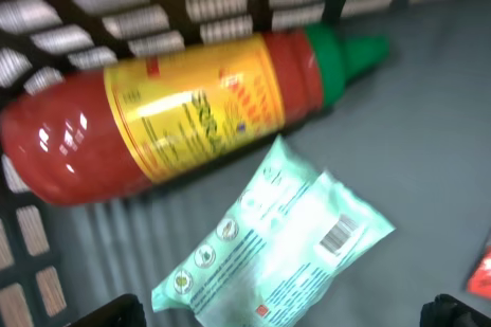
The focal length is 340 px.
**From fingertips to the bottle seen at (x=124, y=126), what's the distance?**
4.1 inches

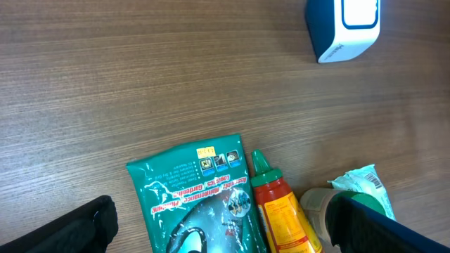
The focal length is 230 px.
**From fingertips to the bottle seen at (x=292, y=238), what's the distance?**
7.8 inches

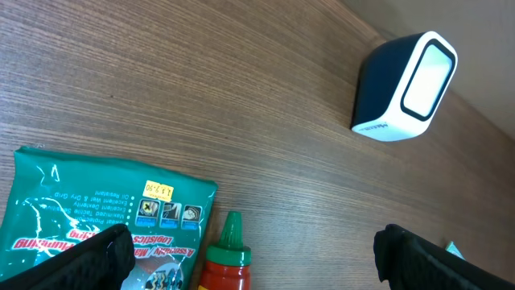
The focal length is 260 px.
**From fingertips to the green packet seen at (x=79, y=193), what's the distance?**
5.7 inches

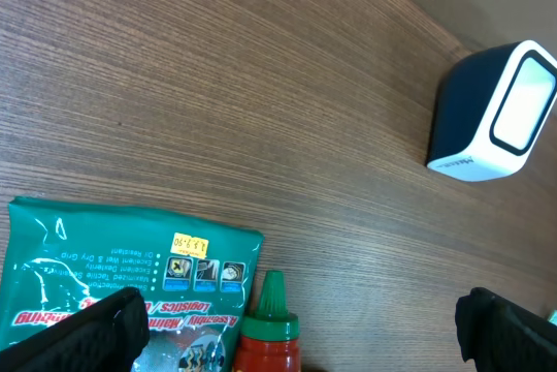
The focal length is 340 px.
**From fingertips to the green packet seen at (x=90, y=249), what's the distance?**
5.6 inches

